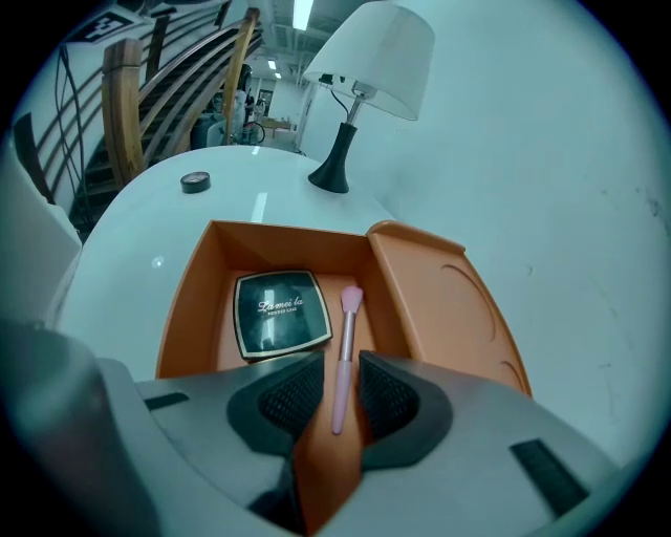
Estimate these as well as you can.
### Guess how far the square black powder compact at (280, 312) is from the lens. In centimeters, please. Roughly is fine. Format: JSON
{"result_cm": 11}

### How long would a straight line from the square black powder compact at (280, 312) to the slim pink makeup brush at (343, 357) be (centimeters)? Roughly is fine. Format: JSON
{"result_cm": 6}

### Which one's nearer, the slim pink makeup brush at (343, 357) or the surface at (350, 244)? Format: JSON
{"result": "slim pink makeup brush at (343, 357)"}

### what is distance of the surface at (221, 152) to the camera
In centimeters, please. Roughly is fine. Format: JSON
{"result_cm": 30}

